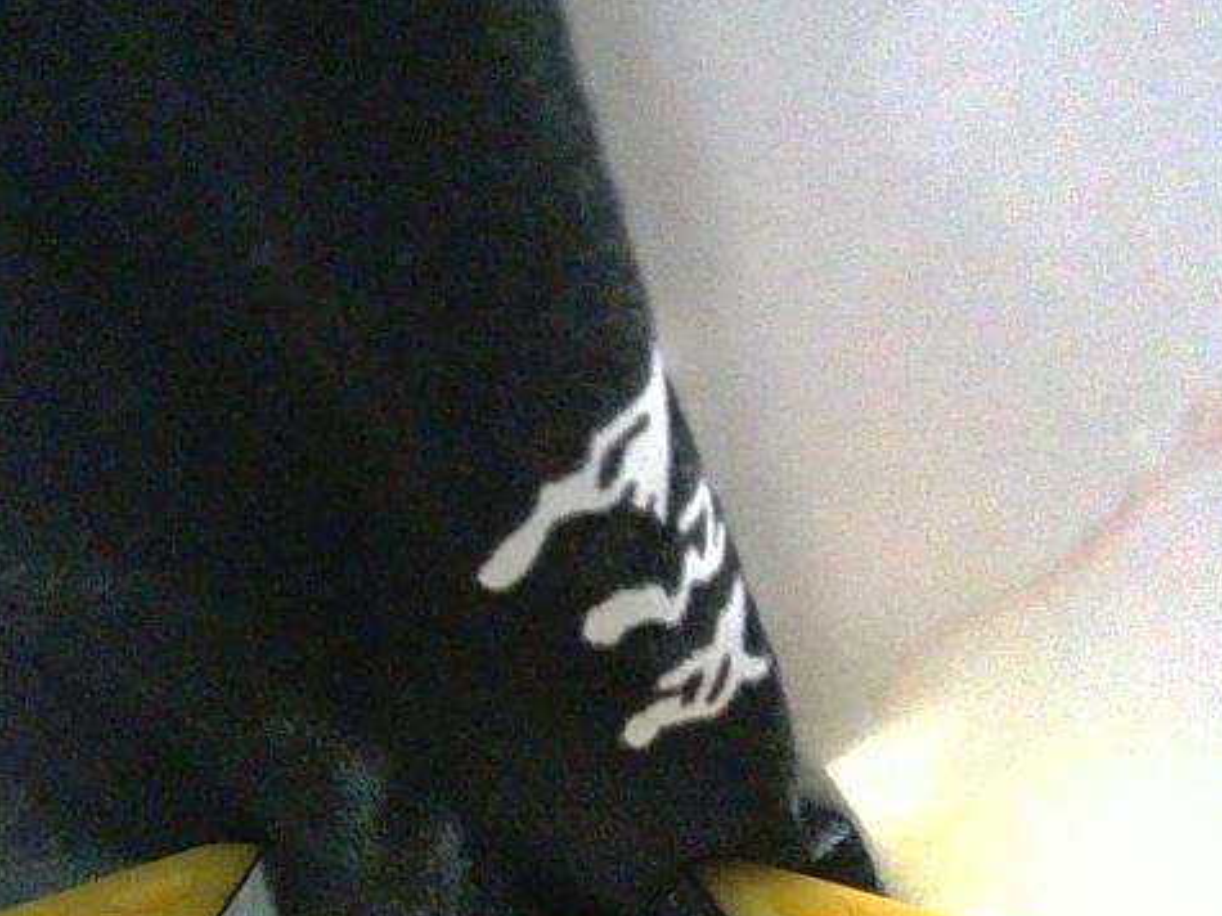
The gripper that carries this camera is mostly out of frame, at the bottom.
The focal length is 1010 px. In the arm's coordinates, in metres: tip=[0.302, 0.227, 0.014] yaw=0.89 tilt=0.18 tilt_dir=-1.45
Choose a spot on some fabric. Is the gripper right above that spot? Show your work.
Fabric: at (171, 443)
Spot straight below the gripper: (480, 894)
Gap right in the image ≈ -0.023 m
Gap up in the image ≈ 0.044 m
Image right, in the arm's axes = (cos(yaw), sin(yaw)) = (cos(0.89), sin(0.89)) = (0.629, 0.777)
Image up, in the arm's axes = (-sin(yaw), cos(yaw)) = (-0.777, 0.629)
Move = gap right · image right + gap up · image up = -0.023 · (0.629, 0.777) + 0.044 · (-0.777, 0.629) = (-0.049, 0.010) m
Goal = tip + move = (0.302, 0.227) + (-0.049, 0.010) = (0.253, 0.237) m
Length of the move = √((-0.049)² + 0.010²) = 0.050 m
Lined up (within 0.02 m)? 0.050 ≥ 0.02, so no
